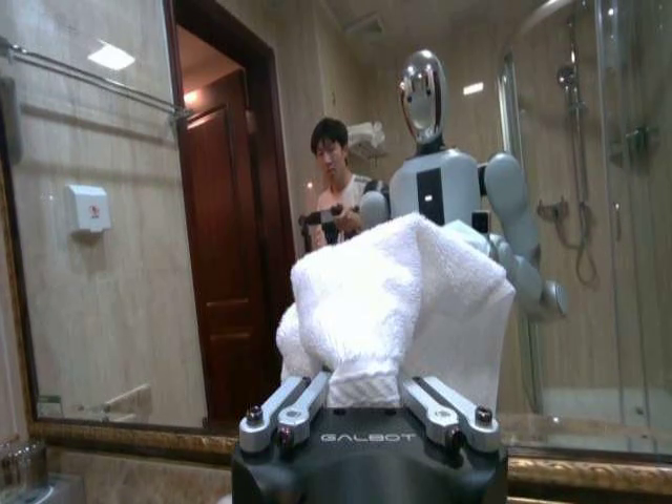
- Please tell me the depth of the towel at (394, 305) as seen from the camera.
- ~0.6 feet
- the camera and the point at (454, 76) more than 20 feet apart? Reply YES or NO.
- NO
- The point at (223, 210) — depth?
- ~6.8 feet
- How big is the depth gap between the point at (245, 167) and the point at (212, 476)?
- ~4.8 feet
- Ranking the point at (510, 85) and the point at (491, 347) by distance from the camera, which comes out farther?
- The point at (510, 85)
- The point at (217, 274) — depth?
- ~6.9 feet
